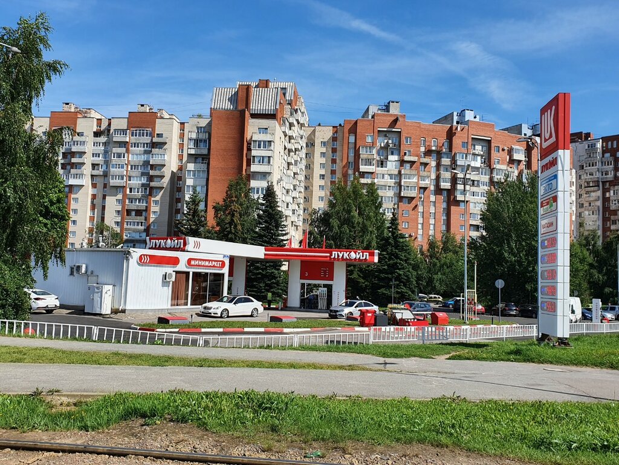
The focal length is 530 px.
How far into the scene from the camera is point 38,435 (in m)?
6.80

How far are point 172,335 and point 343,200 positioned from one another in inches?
1928

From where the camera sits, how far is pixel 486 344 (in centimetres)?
2222

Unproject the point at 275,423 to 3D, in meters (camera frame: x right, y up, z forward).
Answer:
(-0.46, -2.59, 7.25)

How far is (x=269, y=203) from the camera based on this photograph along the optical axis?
58.9 metres

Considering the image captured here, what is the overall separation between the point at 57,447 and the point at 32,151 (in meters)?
17.3

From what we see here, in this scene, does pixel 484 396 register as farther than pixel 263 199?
No

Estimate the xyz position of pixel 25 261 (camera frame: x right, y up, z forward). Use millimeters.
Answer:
(-11932, -1205, 22438)

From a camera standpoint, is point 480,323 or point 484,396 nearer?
point 484,396

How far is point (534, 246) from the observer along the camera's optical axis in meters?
54.7

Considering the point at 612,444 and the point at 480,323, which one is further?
the point at 480,323

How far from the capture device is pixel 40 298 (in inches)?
1182

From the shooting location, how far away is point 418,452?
656cm

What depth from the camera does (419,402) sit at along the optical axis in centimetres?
935

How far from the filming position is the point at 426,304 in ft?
142

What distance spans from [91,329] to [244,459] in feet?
58.6

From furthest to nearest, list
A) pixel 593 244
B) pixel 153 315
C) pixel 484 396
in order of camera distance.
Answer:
1. pixel 593 244
2. pixel 153 315
3. pixel 484 396

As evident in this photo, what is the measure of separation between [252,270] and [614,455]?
160ft

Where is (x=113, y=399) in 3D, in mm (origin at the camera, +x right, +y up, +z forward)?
(-3052, -2591, 8320)

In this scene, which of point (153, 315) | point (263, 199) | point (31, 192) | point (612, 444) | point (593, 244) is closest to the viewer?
point (612, 444)

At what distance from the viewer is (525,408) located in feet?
29.9

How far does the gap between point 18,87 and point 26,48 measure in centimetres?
154

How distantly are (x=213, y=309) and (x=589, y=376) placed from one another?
22496 mm
